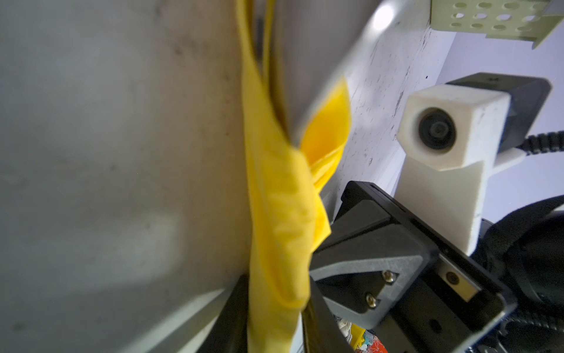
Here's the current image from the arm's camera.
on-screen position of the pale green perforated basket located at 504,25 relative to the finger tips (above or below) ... Above.
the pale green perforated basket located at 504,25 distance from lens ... 16 centimetres.
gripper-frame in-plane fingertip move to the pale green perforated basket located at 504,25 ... Right: 19 centimetres, up: 12 centimetres.
